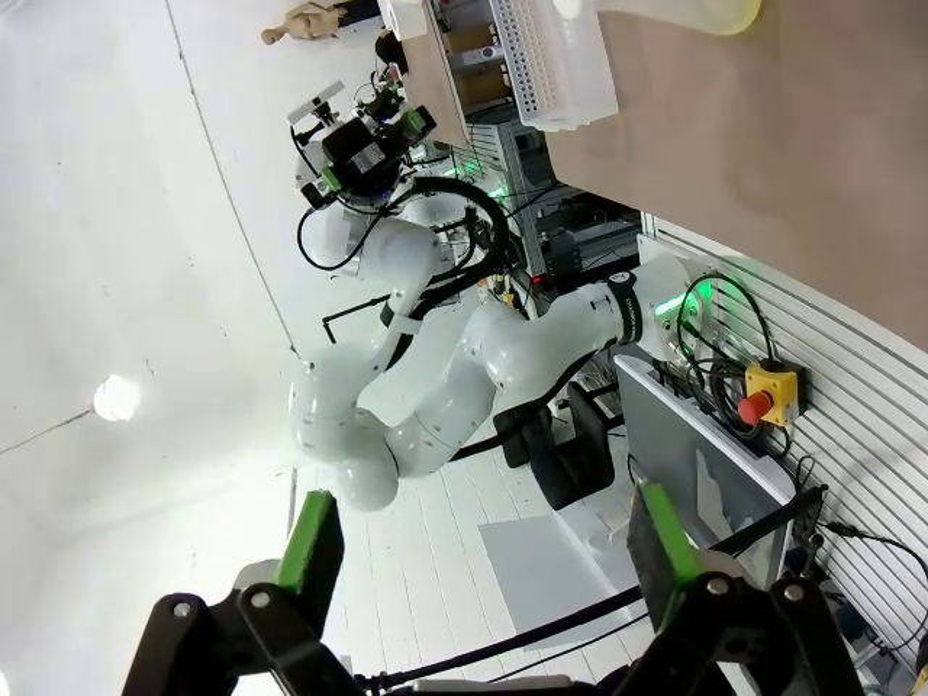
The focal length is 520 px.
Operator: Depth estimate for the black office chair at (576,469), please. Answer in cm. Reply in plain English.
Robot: It's about 235.4 centimeters away.
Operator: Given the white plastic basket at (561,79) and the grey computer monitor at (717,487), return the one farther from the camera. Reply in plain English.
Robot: The grey computer monitor, I'd say.
